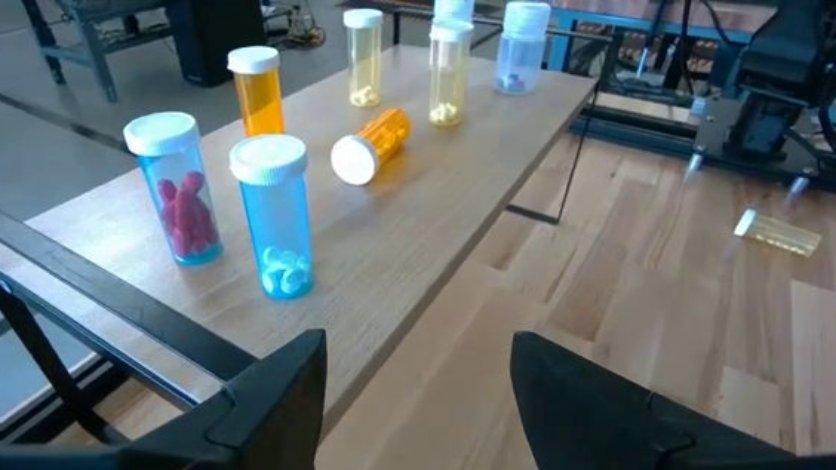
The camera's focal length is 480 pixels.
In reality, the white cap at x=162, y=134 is 27 mm wide.
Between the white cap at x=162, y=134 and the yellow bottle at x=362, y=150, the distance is 106 mm.
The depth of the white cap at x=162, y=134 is 186 mm.
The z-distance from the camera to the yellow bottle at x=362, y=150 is 260 mm.
